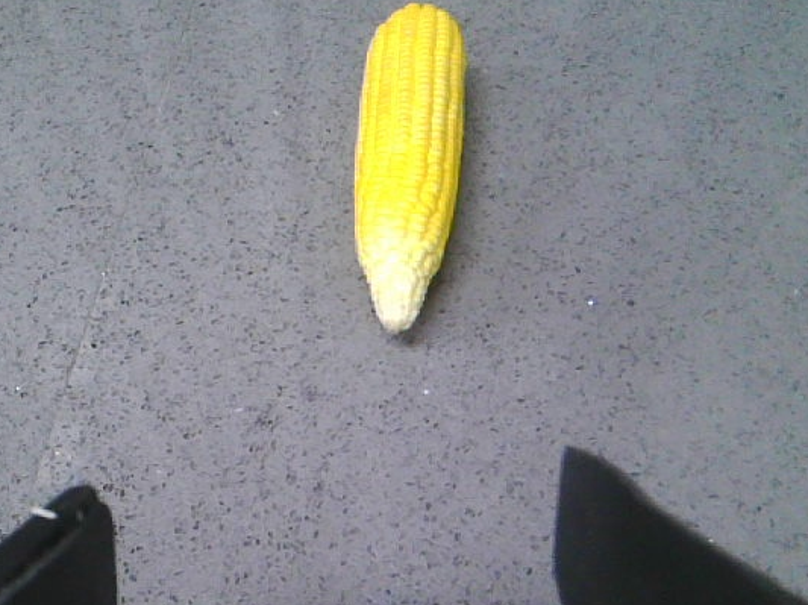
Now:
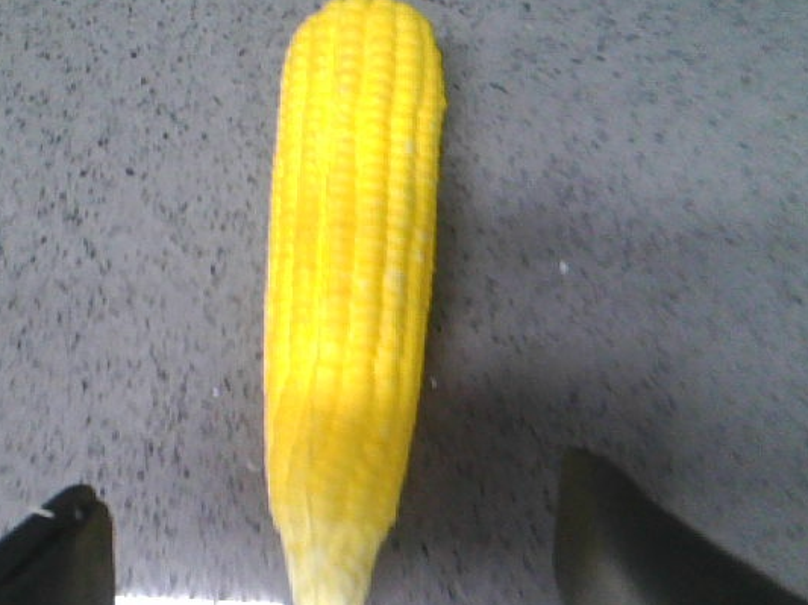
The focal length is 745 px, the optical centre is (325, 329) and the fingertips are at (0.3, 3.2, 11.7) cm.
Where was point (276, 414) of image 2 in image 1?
[365, 190]
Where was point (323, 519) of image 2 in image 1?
[396, 234]
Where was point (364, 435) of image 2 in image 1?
[422, 188]
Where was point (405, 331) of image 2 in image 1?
[446, 146]
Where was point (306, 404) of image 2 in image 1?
[385, 174]
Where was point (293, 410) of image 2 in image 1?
[376, 181]
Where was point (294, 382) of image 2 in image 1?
[377, 167]
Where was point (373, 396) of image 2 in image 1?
[427, 171]
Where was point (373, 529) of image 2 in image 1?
[429, 247]
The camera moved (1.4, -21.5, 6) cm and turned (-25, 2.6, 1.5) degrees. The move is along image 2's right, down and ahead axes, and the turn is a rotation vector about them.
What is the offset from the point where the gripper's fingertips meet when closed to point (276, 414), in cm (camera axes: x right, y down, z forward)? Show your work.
Match in image 1: (365, 190)
Lens distortion: small
Corrected for the turn = (365, 190) rotated by (25, -2.6, -1.5) degrees = (326, -204)
Disparity in y = -204 − 414 = -618 px
Pixels from centre = -204 − 329 = -533 px
Depth = (focal length × move down − pixels from centre × move ahead) / disparity = (745 × (-21.5) − (-533) × 6) / (-618) = (-16017.5 − (-3198)) / (-618) = -12819.5 / (-618) = 20.7 cm
Right of the camera = (x − centre x) × depth / focal length = (276 − 325) × 20.7 / 745 = -1.4 cm
Down from the camera = (y − centre y) × depth / focal length = (414 − 329) × 20.7 / 745 = 2.4 cm
From the fingertips = (right, down, depth) − fingertips = (-1.4, 2.4, 20.7) − (0.3, 3.2, 11.7) = (-1.7, -0.8, 9.0) cm
Would closing now pinch that exact spot? no
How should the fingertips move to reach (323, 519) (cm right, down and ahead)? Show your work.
Match in image 1: (396, 234)
Lens distortion: small
Corrected for the turn = (396, 234) rotated by (25, -2.6, -1.5) degrees = (363, -142)
Disparity in y = -142 − 519 = -661 px
Pixels from centre = -142 − 329 = -471 px
Depth = (focal length × move down − pixels from centre × move ahead) / disparity = (745 × (-21.5) − (-471) × 6) / (-661) = (-16017.5 − (-2826)) / (-661) = -13191.5 / (-661) = 20.0 cm
Right of the camera = (x − centre x) × depth / focal length = (323 − 325) × 20.0 / 745 = -0.1 cm
Down from the camera = (y − centre y) × depth / focal length = (519 − 329) × 20.0 / 745 = 5.1 cm
From the fingertips = (right, down, depth) − fingertips = (-0.1, 5.1, 20.0) − (0.3, 3.2, 11.7) = (-0.4, 1.9, 8.3) cm
Would closing now pinch that exact spot? no
